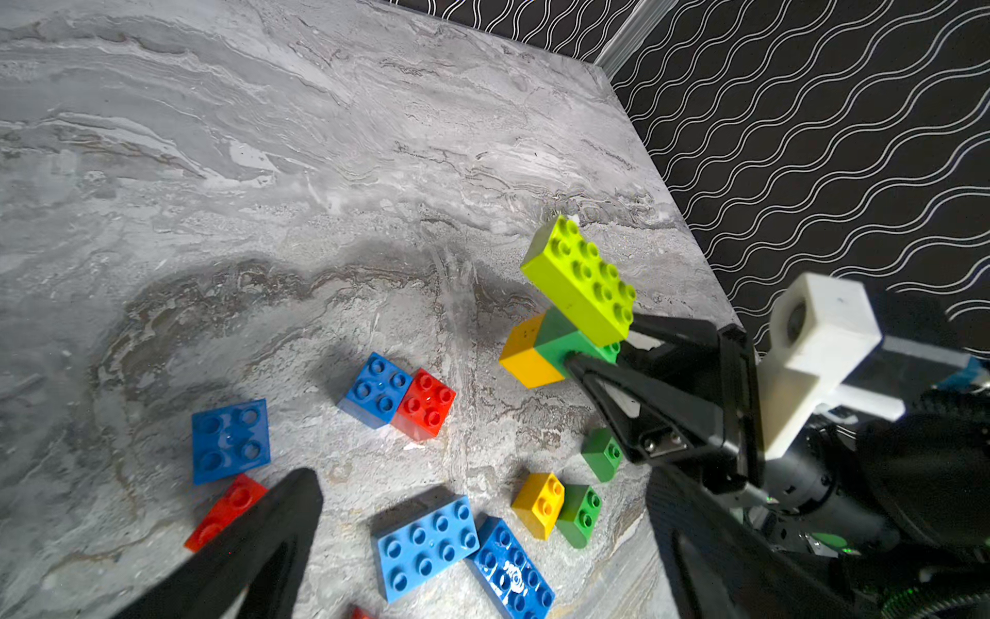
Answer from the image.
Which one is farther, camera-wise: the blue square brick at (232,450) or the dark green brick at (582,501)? the dark green brick
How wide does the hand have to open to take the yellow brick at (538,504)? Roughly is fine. 3 cm
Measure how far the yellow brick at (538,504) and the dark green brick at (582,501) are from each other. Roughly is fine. 4 cm
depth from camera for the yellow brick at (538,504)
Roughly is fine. 26 cm
